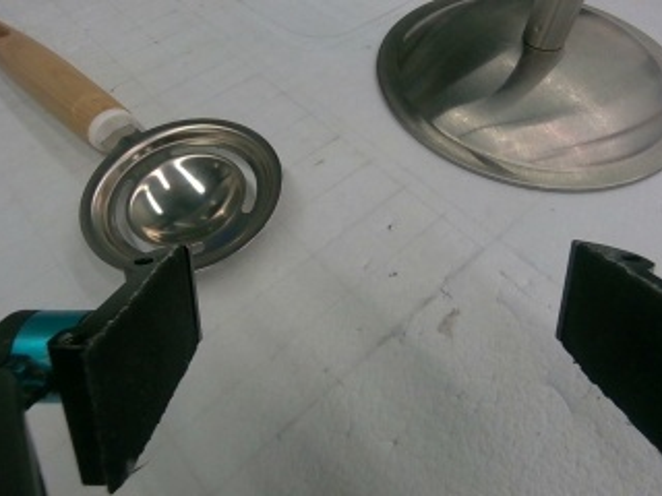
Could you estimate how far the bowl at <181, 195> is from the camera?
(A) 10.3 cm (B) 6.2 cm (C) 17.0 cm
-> C
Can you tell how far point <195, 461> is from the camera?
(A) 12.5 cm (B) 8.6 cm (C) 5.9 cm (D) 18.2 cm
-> A
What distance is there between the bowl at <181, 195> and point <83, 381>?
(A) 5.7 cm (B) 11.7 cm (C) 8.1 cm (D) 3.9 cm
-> B
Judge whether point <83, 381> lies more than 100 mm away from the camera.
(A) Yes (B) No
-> B
